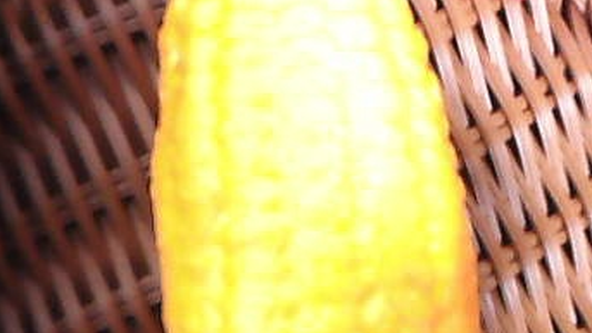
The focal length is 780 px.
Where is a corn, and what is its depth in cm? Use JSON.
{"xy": [318, 328], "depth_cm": 8.5}
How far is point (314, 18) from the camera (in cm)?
9.2
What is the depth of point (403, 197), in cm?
8.9
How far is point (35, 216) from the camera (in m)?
0.143
